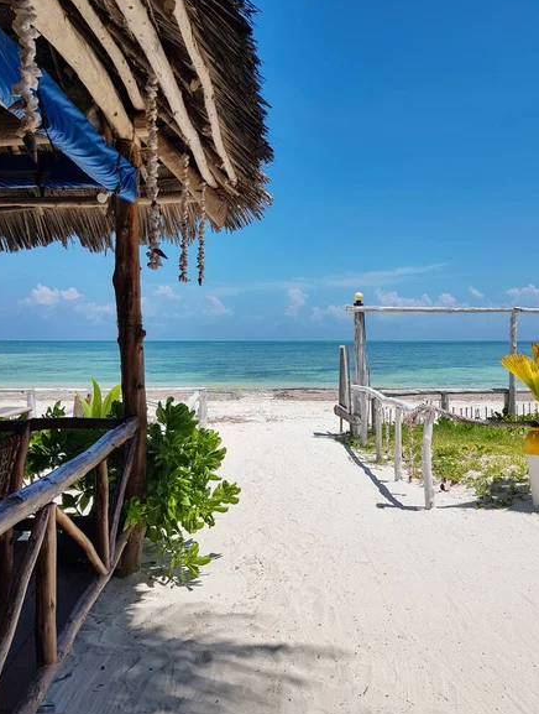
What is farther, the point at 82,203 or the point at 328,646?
the point at 82,203

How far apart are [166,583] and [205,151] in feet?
8.49

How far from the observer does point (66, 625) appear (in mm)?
2267

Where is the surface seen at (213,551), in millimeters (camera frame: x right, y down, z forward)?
(-394, 1358, 4034)

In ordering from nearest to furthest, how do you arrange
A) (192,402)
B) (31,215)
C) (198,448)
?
(198,448), (31,215), (192,402)

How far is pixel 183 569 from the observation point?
362 centimetres

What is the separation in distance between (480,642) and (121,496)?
75.8 inches

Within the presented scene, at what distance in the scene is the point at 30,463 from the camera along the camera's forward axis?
3.70 meters

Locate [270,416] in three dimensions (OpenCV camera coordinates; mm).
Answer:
(14, 1346, 13087)

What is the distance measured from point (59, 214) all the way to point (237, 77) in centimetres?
235

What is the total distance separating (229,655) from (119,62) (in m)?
2.69

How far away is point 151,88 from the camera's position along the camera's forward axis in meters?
2.58

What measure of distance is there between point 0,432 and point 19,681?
1.68 metres

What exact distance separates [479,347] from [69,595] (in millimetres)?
72166

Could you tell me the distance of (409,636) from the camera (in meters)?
2.87

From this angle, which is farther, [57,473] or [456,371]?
[456,371]

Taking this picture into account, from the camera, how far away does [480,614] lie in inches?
122

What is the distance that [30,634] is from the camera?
2442 millimetres

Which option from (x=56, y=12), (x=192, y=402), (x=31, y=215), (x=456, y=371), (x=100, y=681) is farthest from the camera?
(x=456, y=371)

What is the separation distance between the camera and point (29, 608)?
2.70 metres

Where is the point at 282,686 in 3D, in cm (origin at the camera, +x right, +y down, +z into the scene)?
(6, 140, 246)

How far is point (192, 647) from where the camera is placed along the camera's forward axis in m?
2.74

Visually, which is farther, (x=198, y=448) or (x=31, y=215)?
(x=31, y=215)
